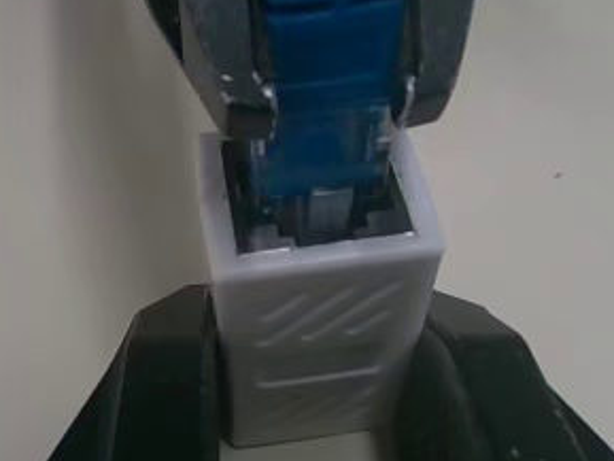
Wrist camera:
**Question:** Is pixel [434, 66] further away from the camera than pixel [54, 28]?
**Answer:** no

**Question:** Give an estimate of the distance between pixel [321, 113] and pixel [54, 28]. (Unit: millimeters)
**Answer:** about 89 millimeters

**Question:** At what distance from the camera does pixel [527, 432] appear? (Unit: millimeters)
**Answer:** about 68 millimeters

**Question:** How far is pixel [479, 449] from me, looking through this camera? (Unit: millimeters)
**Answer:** about 67 millimeters

